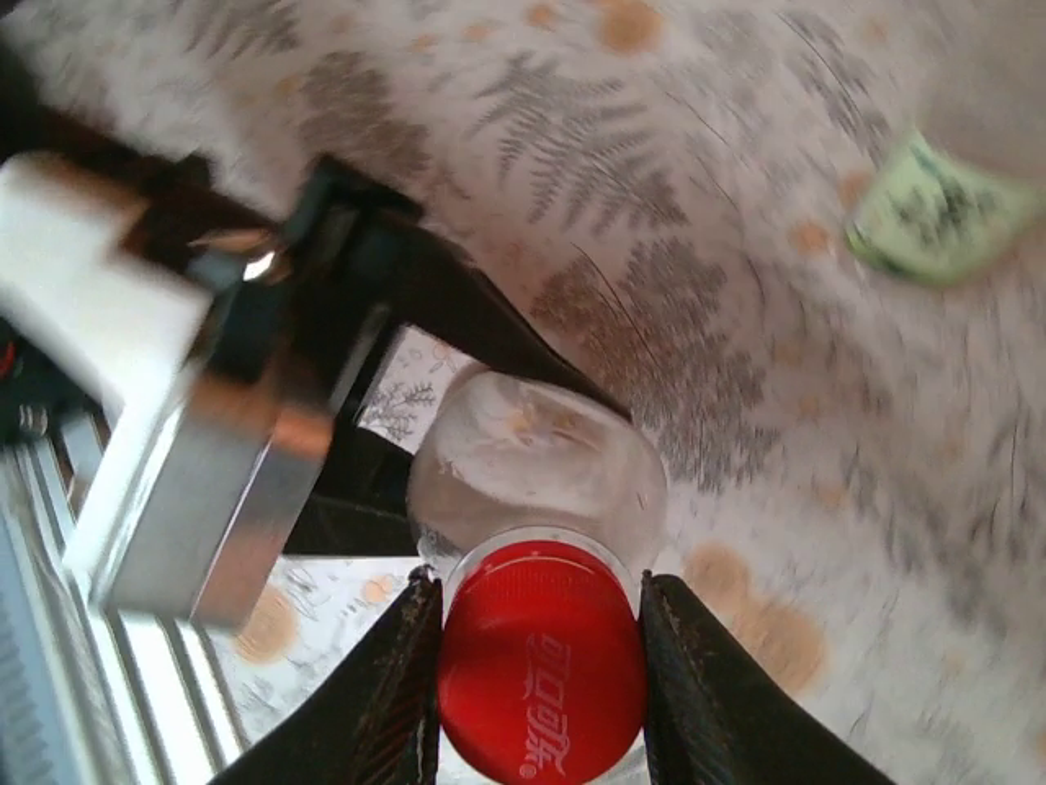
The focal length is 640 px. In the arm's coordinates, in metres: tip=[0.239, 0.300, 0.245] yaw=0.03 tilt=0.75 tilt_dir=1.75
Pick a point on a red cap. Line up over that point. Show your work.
Red cap: pixel (543, 666)
Spot straight below the gripper: (538, 611)
Gap right in the picture ≈ 0.003 m
Gap up in the picture ≈ -0.006 m
Picture right, in the arm's axes = (cos(yaw), sin(yaw)) = (cos(0.03), sin(0.03)) = (1.000, 0.030)
Picture up, in the arm's axes = (-sin(yaw), cos(yaw)) = (-0.030, 1.000)
Move = gap right * picture right + gap up * picture up = 0.003 * (1.000, 0.030) + (-0.006) * (-0.030, 1.000) = (0.003, -0.006) m
Target = tip + move = (0.239, 0.300) + (0.003, -0.006) = (0.242, 0.294) m
Length of the move = sqrt(0.003^2 + (-0.006)^2) = 0.007 m
Lined up already (within 0.02 m)? 0.007 < 0.02, so yes
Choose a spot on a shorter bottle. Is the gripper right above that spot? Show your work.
Shorter bottle: pixel (535, 497)
Spot straight below the gripper: (538, 611)
Gap right in the picture ≈ -0.005 m
Gap up in the picture ≈ 0.022 m
Picture right, in the arm's axes = (cos(yaw), sin(yaw)) = (cos(0.03), sin(0.03)) = (1.000, 0.030)
Picture up, in the arm's axes = (-sin(yaw), cos(yaw)) = (-0.030, 1.000)
Move = gap right * picture right + gap up * picture up = -0.005 * (1.000, 0.030) + 0.022 * (-0.030, 1.000) = (-0.006, 0.022) m
Target = tip + move = (0.239, 0.300) + (-0.006, 0.022) = (0.233, 0.322) m
Length of the move = sqrt((-0.006)^2 + 0.022^2) = 0.023 m
Lined up (within 0.02 m)? 0.023 >= 0.02, so no
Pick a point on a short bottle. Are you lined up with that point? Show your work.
Short bottle: pixel (956, 195)
Spot straight below the gripper: (538, 611)
Gap right in the picture ≈ 0.142 m
Gap up in the picture ≈ 0.138 m
Picture right, in the arm's axes = (cos(yaw), sin(yaw)) = (cos(0.03), sin(0.03)) = (1.000, 0.030)
Picture up, in the arm's axes = (-sin(yaw), cos(yaw)) = (-0.030, 1.000)
Move = gap right * picture right + gap up * picture up = 0.142 * (1.000, 0.030) + 0.138 * (-0.030, 1.000) = (0.138, 0.142) m
Target = tip + move = (0.239, 0.300) + (0.138, 0.142) = (0.377, 0.442) m
Length of the move = sqrt(0.138^2 + 0.142^2) = 0.198 m
Lined up (within 0.02 m)? 0.198 >= 0.02, so no
